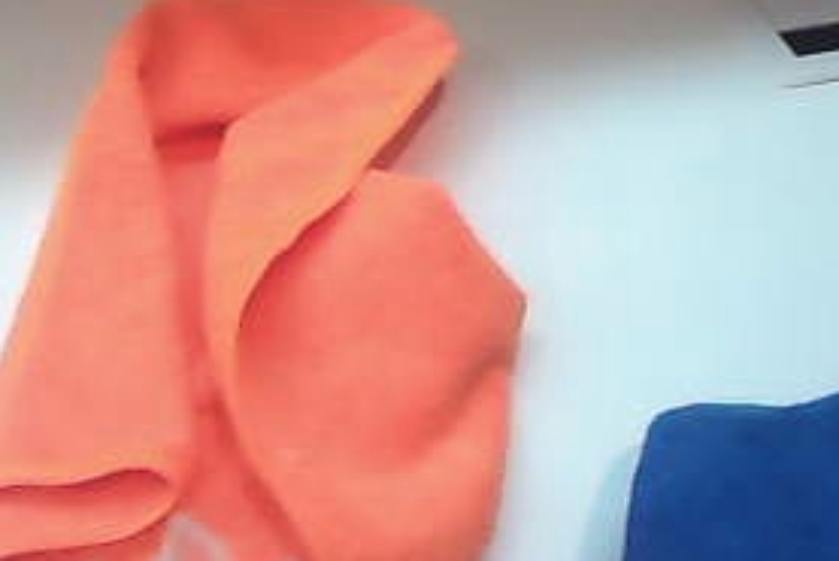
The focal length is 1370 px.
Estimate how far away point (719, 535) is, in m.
0.316
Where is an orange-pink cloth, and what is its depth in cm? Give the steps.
Location: (240, 319)
Opposite edges: (13, 321), (509, 404)
Size in pixels = √((509 − 13)² + (404 − 321)²) = 503 px
Physical size ≈ 14.8 cm
Distance from the camera = focal length × physical size ÷ size in pixels = 1370 × 14.8 ÷ 503 = 40.3 cm
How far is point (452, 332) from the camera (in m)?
0.392
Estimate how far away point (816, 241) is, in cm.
45.5
